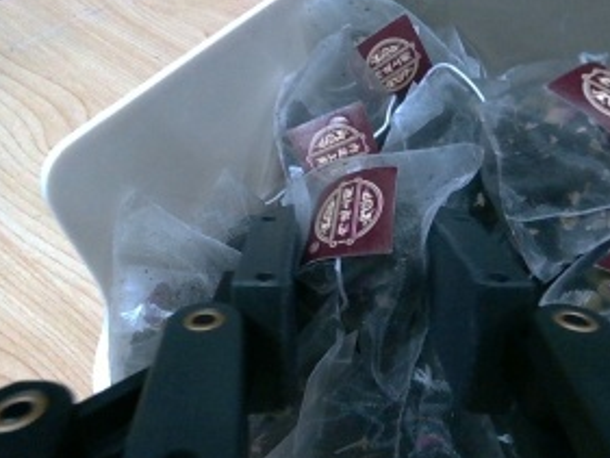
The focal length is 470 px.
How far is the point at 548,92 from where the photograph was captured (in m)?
0.085

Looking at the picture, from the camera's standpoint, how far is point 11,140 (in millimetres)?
270

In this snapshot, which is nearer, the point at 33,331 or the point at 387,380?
the point at 387,380

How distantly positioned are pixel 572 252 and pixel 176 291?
77 millimetres

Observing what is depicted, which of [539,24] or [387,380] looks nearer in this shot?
[387,380]

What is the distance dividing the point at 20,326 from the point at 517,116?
0.199 meters

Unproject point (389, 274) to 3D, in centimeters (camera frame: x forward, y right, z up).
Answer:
(8.4, 1.5, -0.8)

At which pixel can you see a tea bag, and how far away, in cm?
(374, 324), 8.3 cm

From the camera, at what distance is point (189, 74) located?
0.107 metres

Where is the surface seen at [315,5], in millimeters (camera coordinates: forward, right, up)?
(127, 3, 61)

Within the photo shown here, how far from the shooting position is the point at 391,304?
0.275 feet

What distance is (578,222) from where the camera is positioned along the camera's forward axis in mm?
90

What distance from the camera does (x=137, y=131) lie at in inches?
4.02

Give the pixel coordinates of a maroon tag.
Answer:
(352, 213)

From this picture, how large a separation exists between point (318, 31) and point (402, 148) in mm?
53

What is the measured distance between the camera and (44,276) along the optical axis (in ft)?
0.687

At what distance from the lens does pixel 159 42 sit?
32.7cm

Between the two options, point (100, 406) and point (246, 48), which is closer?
point (100, 406)

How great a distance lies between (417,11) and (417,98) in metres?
0.062
